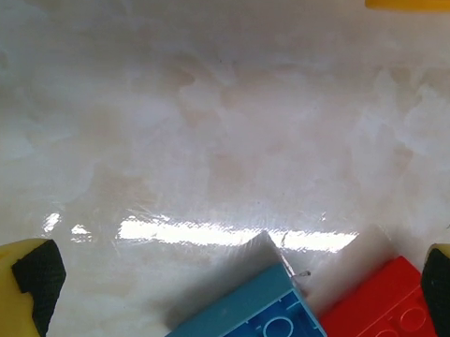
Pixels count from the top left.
### which way does the loose blue lego at pixel 249,324 need to move to get to the red lego at pixel 375,320? left or right?
Right.

### Quick question: up or down in the image to get the gripper away from the loose blue lego at pixel 249,324?
Up.

### Approaching the red lego at pixel 375,320: gripper up or down in frame?
Down.

